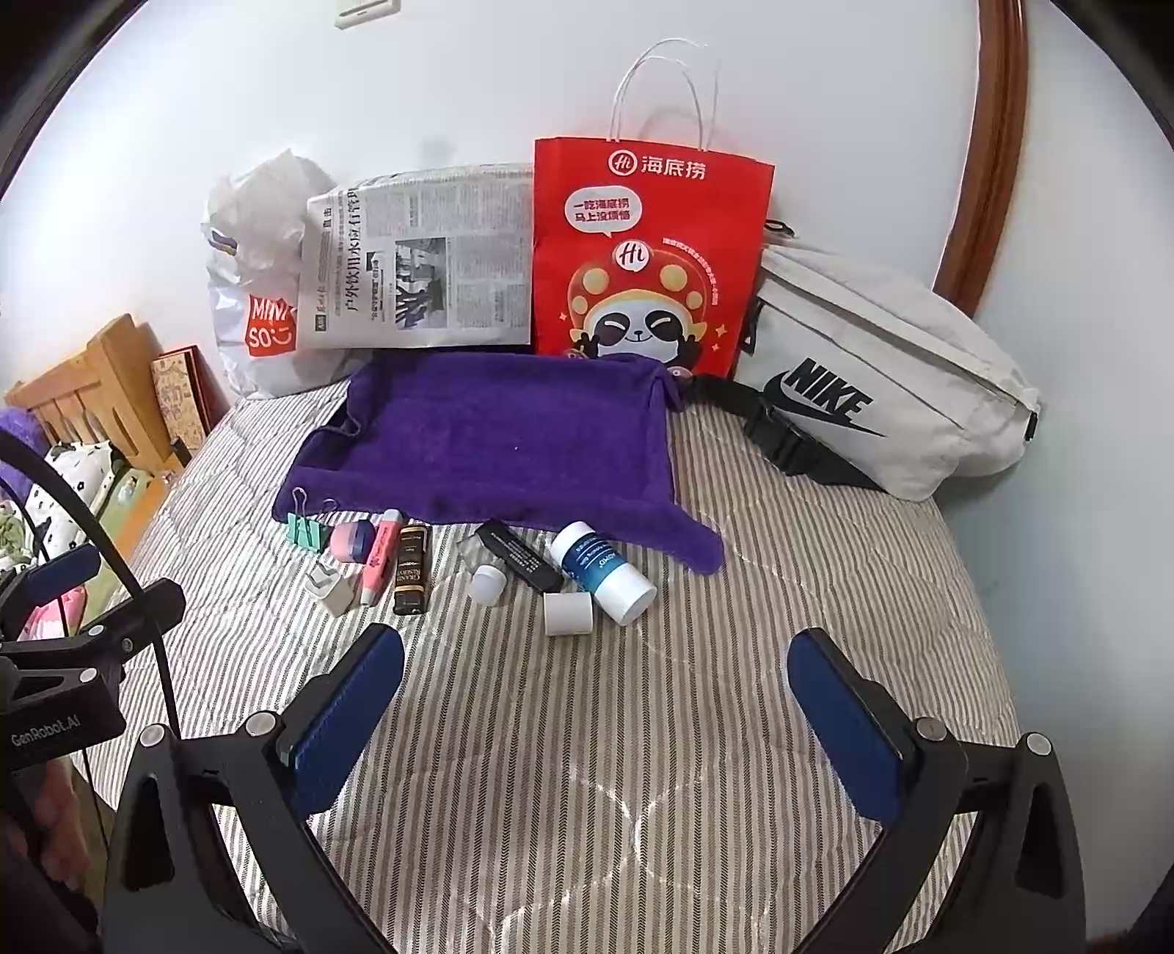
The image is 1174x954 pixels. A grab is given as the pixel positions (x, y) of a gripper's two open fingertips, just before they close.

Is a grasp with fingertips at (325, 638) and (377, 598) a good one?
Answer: No

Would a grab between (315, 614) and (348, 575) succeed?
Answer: Yes

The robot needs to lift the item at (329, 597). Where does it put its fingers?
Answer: [[308, 613], [356, 574]]

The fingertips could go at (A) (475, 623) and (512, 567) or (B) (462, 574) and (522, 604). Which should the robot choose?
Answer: B

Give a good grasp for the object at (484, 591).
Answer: [[464, 580], [514, 603]]

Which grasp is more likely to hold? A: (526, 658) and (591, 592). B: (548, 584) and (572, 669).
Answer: B

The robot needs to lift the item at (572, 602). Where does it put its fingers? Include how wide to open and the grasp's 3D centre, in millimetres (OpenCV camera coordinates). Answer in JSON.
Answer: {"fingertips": [[546, 580], [587, 672]], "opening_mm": 76, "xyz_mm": [-21, 84, 295]}

